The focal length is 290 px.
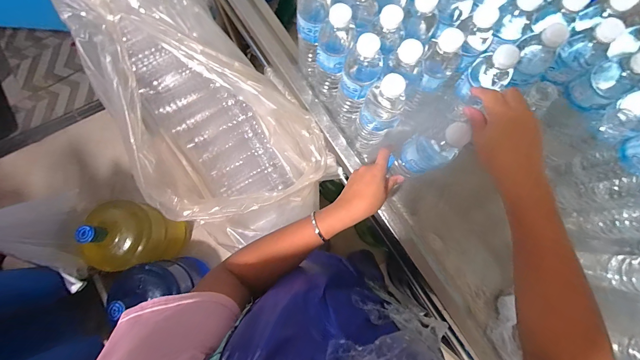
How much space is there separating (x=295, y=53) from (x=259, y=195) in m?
0.31

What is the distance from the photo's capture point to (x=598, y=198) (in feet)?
1.73

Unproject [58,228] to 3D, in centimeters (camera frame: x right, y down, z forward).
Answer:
(-90.6, 16.8, 101.3)

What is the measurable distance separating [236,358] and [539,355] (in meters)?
0.31

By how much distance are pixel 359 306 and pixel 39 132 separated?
1944 mm

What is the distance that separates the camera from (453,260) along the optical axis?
0.56m

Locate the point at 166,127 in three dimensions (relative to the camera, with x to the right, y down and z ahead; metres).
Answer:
(-0.390, -0.133, 0.744)

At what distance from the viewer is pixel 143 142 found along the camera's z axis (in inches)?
22.99

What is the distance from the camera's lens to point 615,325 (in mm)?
526

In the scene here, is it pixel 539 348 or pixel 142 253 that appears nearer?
pixel 539 348

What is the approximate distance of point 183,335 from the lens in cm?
28.9

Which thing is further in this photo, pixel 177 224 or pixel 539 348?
pixel 177 224

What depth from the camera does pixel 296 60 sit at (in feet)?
2.02

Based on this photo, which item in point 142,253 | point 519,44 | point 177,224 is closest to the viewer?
point 519,44

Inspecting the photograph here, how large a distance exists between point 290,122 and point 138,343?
48.7 cm

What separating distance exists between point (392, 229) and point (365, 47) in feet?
1.06

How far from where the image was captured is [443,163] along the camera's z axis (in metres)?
0.43

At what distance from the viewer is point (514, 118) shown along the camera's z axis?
1.101 feet

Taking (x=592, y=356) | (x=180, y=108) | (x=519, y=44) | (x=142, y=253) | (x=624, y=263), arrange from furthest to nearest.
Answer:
(x=142, y=253) → (x=180, y=108) → (x=624, y=263) → (x=519, y=44) → (x=592, y=356)

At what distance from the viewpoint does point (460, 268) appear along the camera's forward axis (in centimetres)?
55.6

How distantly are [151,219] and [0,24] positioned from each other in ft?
4.45

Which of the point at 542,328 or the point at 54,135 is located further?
the point at 54,135

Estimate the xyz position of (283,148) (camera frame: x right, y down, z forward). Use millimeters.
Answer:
(-90, -77, 717)
